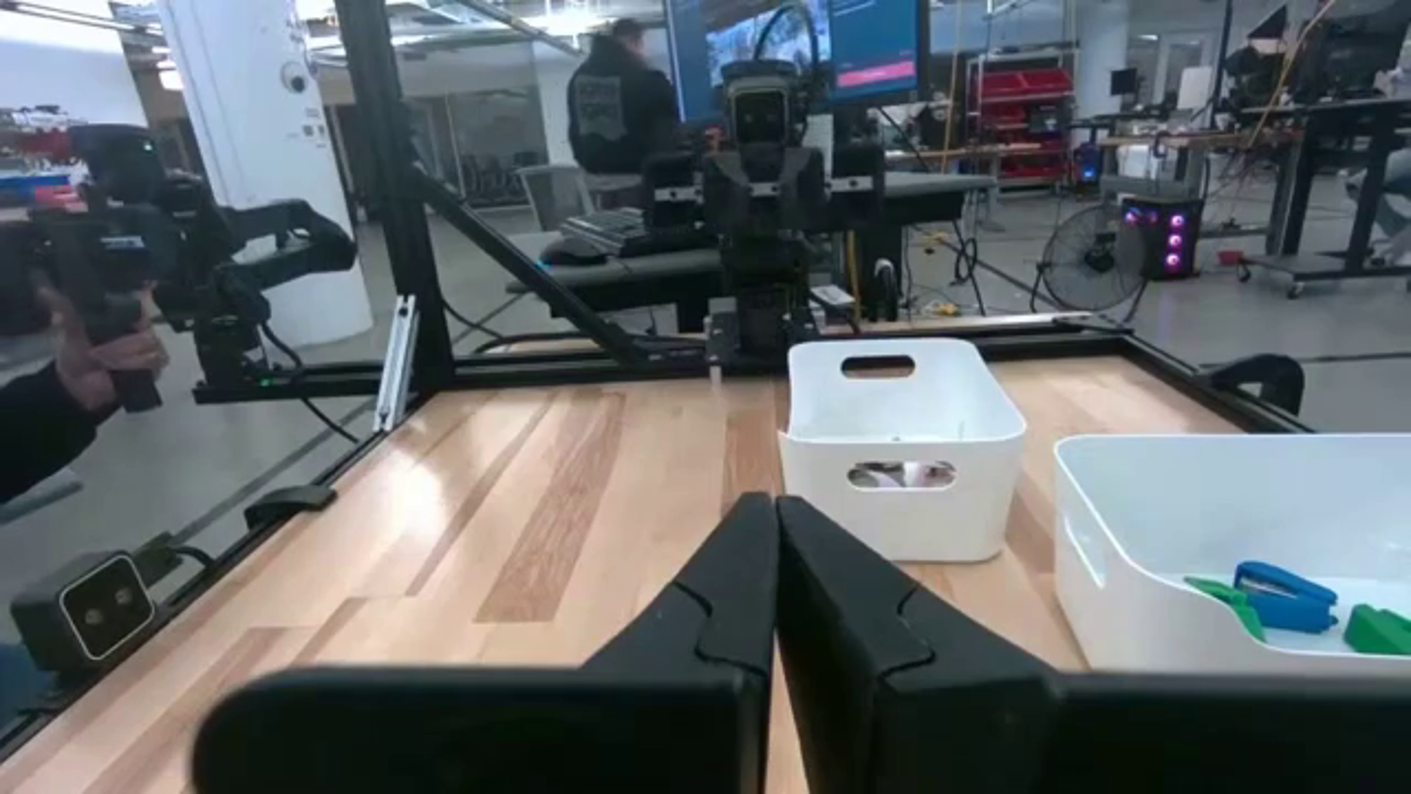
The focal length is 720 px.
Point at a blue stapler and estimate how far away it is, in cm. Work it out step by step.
Position in the image: (1290, 603)
Opposite edges: (1276, 628), (1294, 573)
Span in the image = sqrt((1294 - 1276)**2 + (628 - 573)**2) = 58 px
Actual span ~ 2.8 cm
Distance = focal length * actual span / span in the image = 720 * 2.8 / 58 = 34.8 cm
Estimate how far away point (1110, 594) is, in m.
0.295
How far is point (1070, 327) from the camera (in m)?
0.790
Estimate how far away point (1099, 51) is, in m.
4.477
